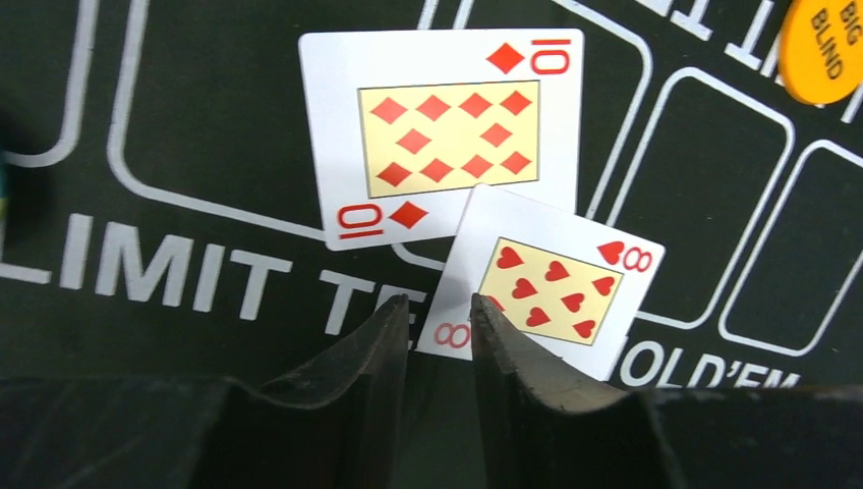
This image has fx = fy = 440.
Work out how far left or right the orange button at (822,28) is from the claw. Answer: 0.144 metres to the right
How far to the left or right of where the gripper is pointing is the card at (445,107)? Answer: 0.004 metres to the right
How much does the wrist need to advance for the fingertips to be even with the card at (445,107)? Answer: 0.042 metres
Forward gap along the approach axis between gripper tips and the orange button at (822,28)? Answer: 0.088 metres
